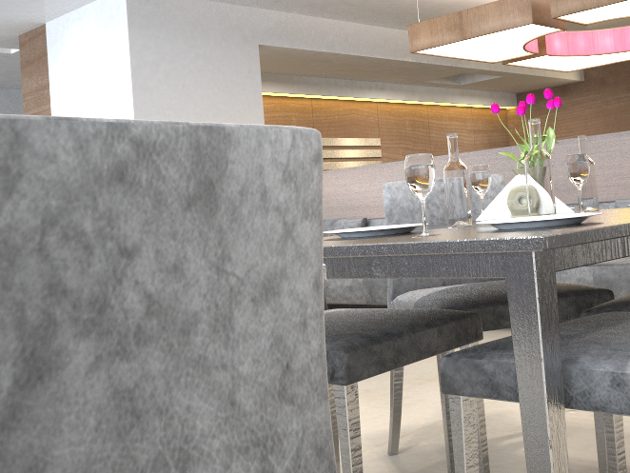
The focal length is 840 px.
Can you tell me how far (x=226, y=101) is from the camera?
6.93 metres

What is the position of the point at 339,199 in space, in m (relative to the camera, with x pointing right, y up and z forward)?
(0.18, 0.28, 6.29)

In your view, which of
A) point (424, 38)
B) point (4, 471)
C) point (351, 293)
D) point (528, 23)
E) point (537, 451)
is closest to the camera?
point (4, 471)

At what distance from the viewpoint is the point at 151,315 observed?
0.59m

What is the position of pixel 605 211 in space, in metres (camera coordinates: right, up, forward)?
(0.71, 0.06, 2.01)

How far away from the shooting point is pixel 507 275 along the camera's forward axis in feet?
3.77

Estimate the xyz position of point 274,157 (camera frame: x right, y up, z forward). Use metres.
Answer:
(-0.03, 0.06, 0.66)

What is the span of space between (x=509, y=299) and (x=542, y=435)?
185 mm

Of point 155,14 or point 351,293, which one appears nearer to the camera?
point 351,293

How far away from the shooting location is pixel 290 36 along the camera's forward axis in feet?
24.4

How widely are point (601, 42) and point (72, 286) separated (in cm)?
745

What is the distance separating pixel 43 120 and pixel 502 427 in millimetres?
2261

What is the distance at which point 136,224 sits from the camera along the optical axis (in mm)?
569

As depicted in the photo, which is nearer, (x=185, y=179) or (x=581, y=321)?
(x=185, y=179)

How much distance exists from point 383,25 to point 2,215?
26.3 feet

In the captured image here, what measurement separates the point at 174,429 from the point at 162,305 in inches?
3.5

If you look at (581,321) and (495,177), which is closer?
(581,321)

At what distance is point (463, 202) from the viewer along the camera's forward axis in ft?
5.73

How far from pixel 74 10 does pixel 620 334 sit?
21.1 ft

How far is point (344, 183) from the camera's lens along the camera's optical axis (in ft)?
20.5

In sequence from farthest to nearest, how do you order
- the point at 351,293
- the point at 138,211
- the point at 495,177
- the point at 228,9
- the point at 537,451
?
the point at 228,9 → the point at 351,293 → the point at 495,177 → the point at 537,451 → the point at 138,211

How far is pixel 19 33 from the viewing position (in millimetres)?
7583

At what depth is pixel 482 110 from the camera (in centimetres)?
1156
